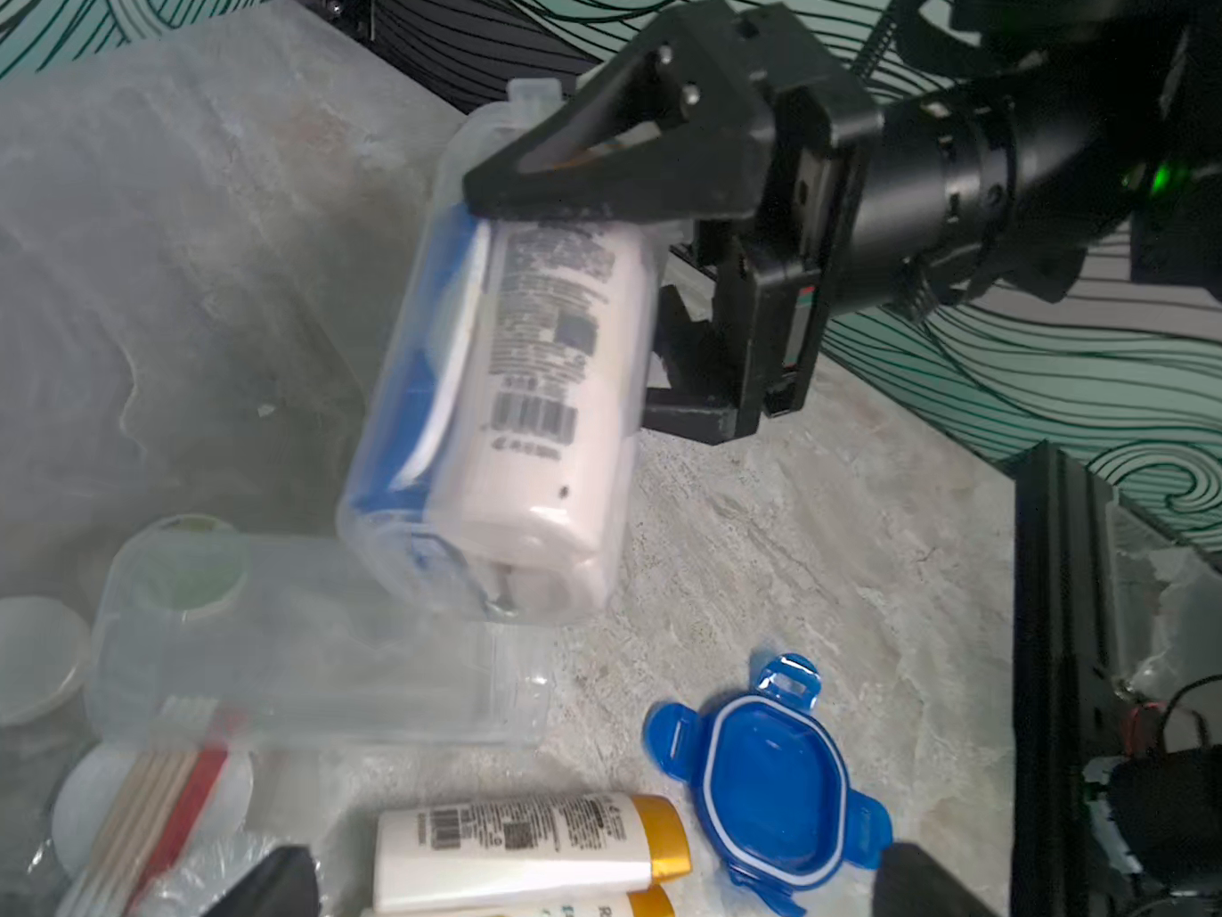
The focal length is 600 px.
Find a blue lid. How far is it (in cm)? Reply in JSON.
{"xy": [785, 817], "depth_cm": 28.8}
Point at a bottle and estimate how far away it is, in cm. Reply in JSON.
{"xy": [541, 847], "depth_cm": 22.7}
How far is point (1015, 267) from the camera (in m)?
0.19
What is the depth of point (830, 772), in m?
0.30
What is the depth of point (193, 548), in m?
0.26
